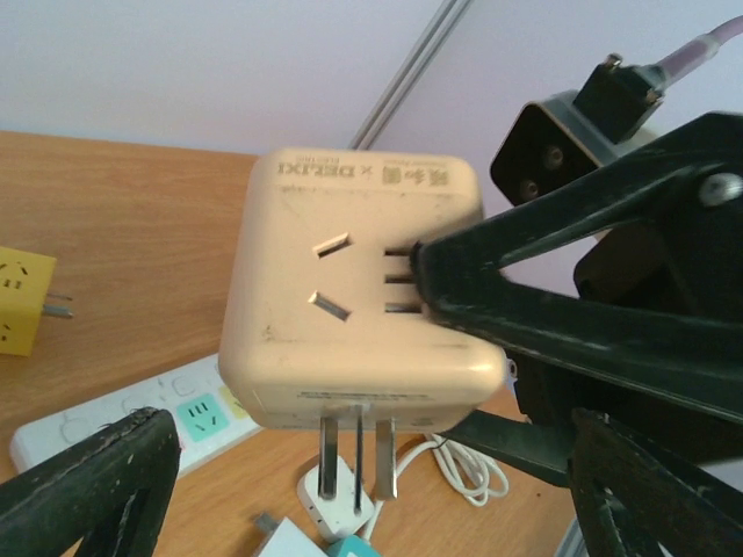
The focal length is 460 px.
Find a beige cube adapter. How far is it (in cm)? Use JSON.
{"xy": [329, 337], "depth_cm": 8.7}
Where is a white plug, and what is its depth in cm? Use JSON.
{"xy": [337, 521], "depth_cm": 38.7}
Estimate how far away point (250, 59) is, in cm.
60.3
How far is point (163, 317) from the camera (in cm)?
44.5
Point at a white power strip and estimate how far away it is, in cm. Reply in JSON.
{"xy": [213, 422], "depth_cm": 37.0}
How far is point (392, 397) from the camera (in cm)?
9.1
